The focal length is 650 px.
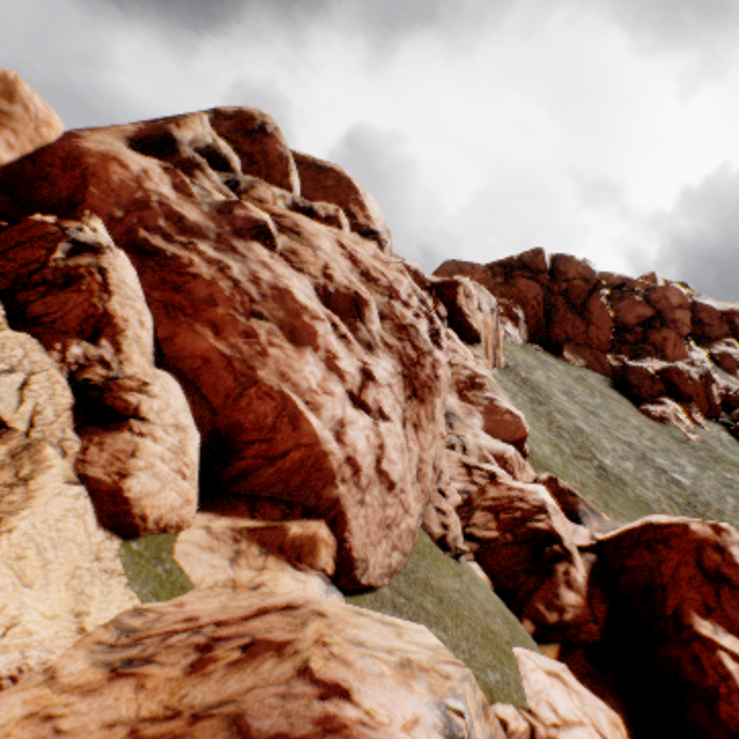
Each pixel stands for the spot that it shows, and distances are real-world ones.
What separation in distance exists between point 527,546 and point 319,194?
1081 centimetres

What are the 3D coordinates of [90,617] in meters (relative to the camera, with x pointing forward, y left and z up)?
(6.56, 2.59, -2.36)

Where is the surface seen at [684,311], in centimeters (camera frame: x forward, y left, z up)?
(7253, -3713, 680)

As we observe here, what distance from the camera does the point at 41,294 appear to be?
9387mm

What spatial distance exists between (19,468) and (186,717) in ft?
11.2

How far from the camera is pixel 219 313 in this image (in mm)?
10856

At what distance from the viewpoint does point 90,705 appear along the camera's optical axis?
207 inches

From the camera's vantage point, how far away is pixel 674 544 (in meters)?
13.8

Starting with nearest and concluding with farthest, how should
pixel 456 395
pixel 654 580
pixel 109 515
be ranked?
1. pixel 109 515
2. pixel 654 580
3. pixel 456 395

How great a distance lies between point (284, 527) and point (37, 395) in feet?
11.3

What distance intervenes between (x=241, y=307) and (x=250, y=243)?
1.66 metres

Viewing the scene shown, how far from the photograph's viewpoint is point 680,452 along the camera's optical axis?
50.2 m

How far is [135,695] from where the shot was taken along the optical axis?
5315 millimetres

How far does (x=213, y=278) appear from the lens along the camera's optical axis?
1114 centimetres

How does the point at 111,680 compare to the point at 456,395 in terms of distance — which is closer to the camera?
the point at 111,680

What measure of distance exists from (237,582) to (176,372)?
11.5 feet

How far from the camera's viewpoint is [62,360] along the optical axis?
354 inches

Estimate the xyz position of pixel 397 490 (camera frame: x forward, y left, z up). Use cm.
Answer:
(1113, -53, -208)

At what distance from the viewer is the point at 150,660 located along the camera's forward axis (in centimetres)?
574

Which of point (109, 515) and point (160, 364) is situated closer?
point (109, 515)

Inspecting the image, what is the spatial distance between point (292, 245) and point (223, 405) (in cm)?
403

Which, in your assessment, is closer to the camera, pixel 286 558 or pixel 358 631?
pixel 358 631

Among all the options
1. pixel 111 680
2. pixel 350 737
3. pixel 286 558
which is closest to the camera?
pixel 350 737
